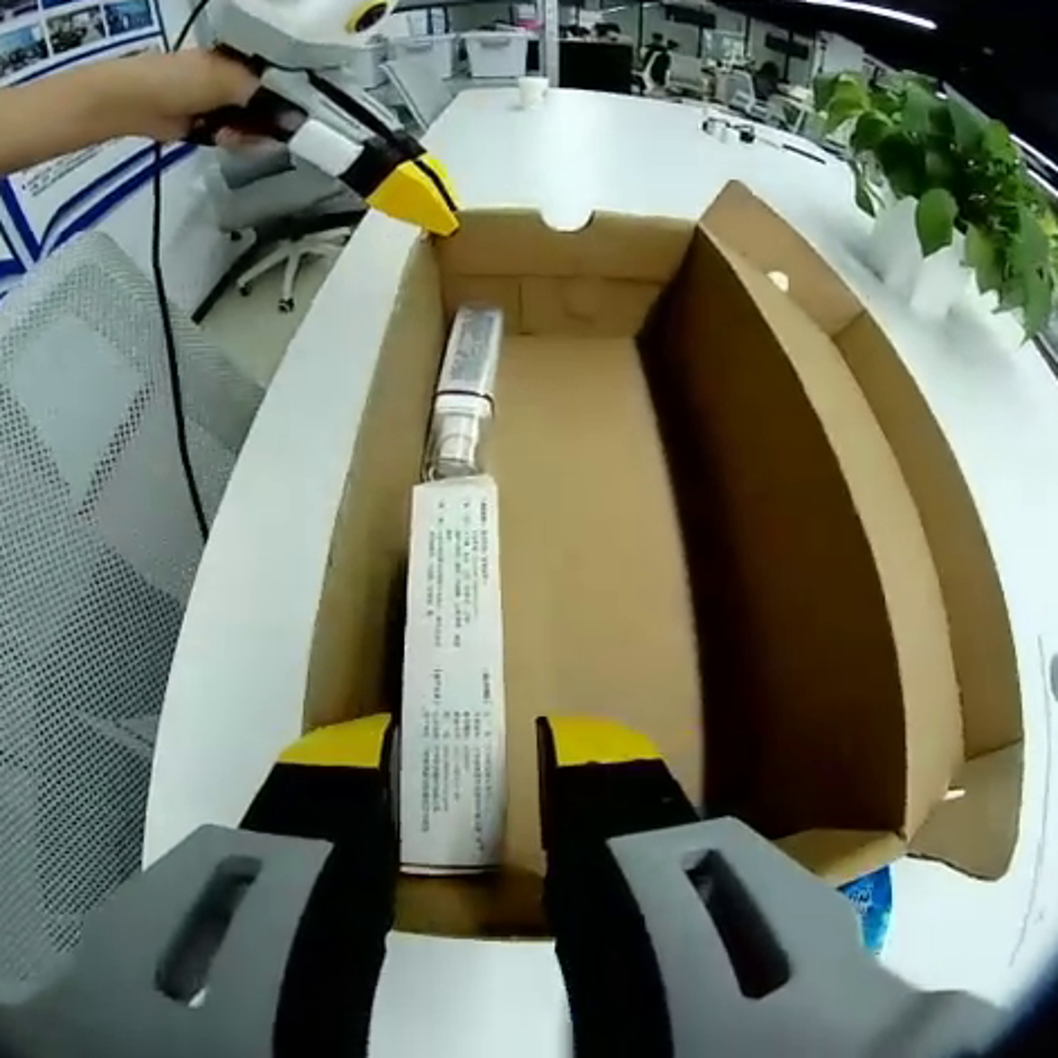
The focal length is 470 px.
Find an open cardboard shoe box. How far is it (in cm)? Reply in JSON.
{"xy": [576, 542], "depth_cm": 20.8}
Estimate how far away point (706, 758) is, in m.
0.152
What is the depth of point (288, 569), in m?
0.214
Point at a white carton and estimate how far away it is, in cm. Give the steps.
Location: (452, 654)
Edge pixels: (403, 675), (502, 675)
Span in the image = 502 - 403 = 99 px
Real span: about 2.6 cm
Distance = focal length * real span / span in the image = 470 * 2.6 / 99 = 12.3 cm
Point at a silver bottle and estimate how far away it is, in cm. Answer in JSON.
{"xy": [466, 385], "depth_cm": 22.3}
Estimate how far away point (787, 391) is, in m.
0.147
